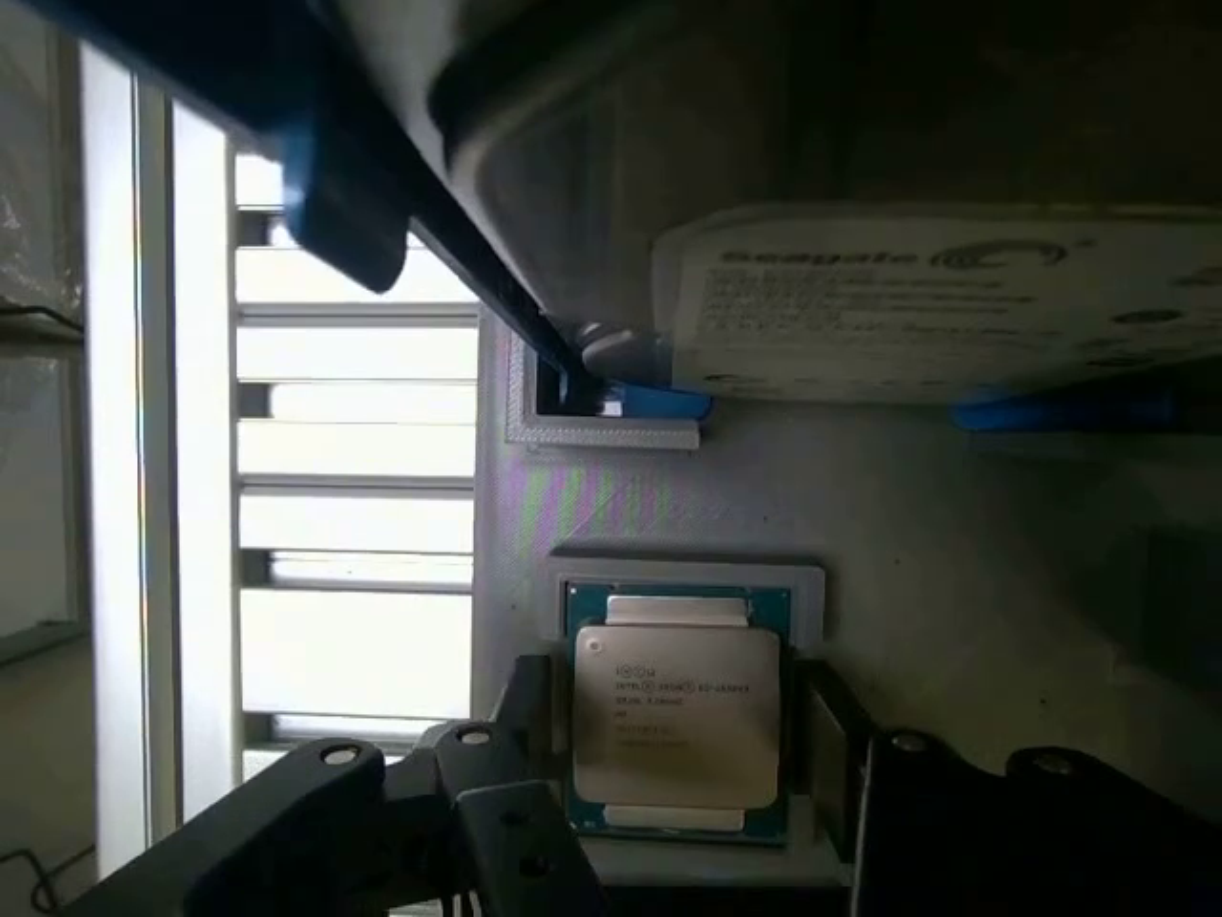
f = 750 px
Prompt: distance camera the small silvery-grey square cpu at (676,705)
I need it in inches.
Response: around 6.0 in

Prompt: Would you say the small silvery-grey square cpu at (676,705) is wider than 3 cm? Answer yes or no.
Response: yes

